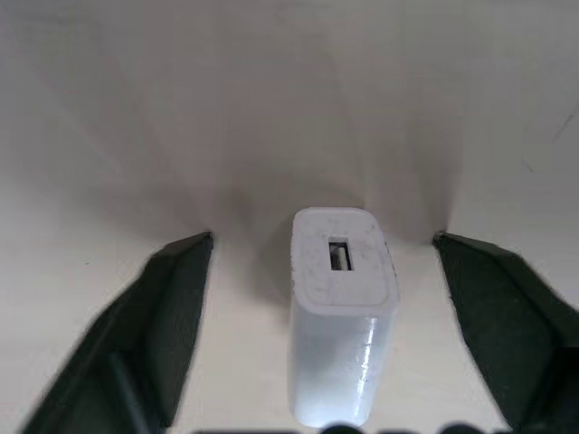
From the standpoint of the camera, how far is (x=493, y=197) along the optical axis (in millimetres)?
92

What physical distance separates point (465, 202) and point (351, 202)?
0.098 ft

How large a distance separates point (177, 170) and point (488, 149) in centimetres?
7.5

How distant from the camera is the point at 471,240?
0.284 feet

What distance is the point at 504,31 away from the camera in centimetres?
7.0

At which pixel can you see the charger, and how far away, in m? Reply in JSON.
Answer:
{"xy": [343, 312], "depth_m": 0.075}

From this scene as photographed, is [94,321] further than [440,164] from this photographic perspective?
No

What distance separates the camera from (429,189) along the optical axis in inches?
3.62

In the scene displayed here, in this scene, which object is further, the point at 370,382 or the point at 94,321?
the point at 370,382

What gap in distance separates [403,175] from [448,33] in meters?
0.033

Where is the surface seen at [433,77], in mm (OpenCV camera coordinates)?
(30, -30, 75)

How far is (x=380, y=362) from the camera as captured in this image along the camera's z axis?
0.086m

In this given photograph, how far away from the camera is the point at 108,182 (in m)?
0.092

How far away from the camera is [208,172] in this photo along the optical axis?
0.293 feet

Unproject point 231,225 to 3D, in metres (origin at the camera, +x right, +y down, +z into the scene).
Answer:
(-0.016, 0.002, 0.099)

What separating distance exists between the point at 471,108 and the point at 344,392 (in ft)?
0.250

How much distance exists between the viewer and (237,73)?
7.5cm
